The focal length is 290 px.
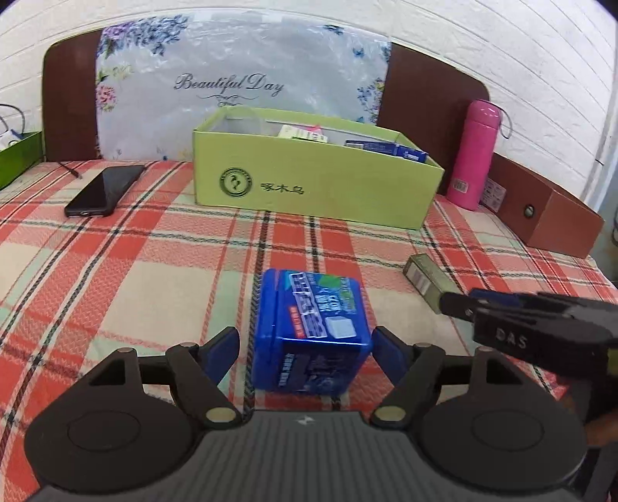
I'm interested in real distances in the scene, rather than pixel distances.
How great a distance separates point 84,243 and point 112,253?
0.043 m

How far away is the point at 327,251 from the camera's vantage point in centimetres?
28.1

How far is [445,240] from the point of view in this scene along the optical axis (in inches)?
13.61

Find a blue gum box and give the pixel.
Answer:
(309, 328)

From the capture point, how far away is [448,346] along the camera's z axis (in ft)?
0.677

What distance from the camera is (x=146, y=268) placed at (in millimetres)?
218

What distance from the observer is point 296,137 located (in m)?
0.363

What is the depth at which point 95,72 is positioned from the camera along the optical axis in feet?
1.019

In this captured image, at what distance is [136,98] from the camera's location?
35.8 cm

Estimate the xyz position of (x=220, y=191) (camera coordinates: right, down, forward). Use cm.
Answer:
(-9.2, -7.6, 29.9)

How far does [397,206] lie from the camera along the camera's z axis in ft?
1.059

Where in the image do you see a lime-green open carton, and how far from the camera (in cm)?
[313,182], 29.9 cm

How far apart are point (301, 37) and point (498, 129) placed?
1.150 ft

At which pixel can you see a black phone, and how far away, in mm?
(104, 191), 292 mm

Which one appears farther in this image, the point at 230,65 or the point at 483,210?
the point at 483,210

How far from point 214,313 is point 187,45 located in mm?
405

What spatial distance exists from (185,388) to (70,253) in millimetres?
244

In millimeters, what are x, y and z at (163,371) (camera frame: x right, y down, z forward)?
(-49, 39, 86)

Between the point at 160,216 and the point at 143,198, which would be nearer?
the point at 160,216

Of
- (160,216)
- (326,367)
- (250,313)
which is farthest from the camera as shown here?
(160,216)

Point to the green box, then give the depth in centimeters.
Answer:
[427,276], 24.6 centimeters
